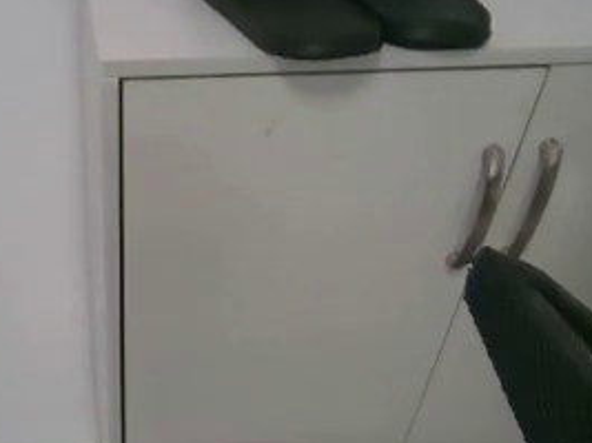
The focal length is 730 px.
Point (513,9) sits 418 mm from the camera.
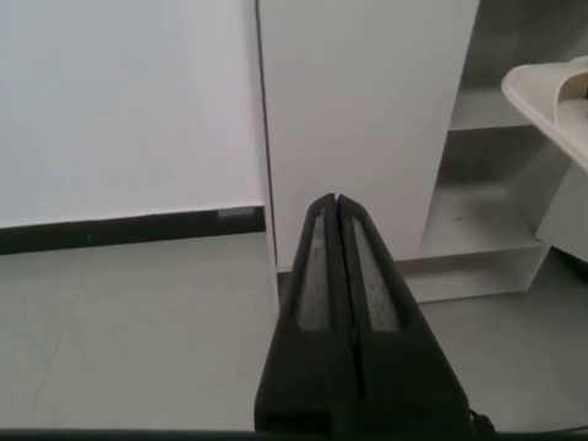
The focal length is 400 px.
Point (337,154) sits 436 mm from the camera.
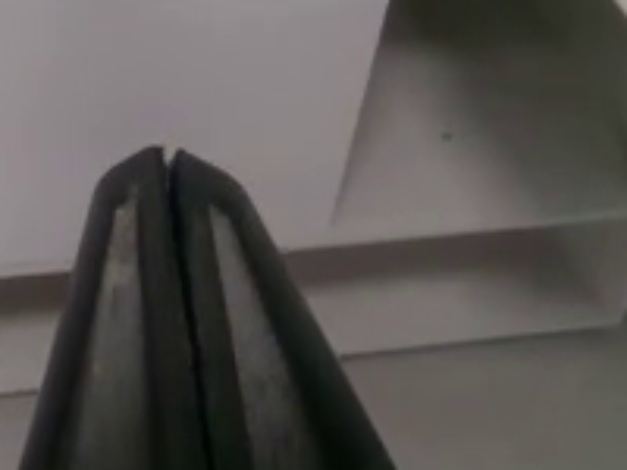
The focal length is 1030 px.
Point (484,289) sits 685 mm from the camera.
